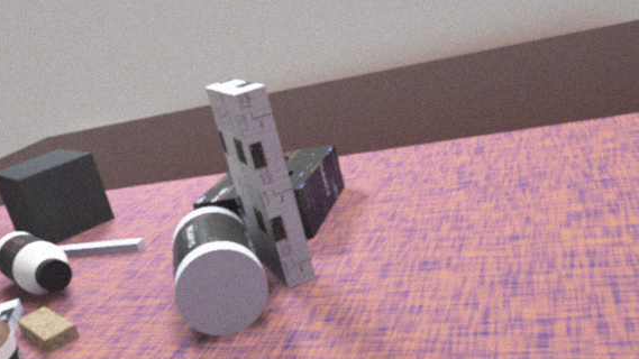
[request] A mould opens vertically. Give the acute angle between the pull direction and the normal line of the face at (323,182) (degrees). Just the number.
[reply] 90
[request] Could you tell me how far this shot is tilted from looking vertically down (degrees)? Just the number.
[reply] 73
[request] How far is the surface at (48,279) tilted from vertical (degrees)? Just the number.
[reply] 0
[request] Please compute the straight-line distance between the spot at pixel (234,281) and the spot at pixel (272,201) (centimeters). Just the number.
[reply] 6.8
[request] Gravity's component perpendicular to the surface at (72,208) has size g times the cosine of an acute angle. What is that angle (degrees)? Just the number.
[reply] 90
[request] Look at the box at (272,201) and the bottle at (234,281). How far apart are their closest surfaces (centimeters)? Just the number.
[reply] 0.5
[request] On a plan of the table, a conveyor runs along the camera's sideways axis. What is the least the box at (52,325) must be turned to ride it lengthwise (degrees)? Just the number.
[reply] 46
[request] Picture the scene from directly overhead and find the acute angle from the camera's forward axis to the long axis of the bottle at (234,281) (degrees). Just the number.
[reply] 10
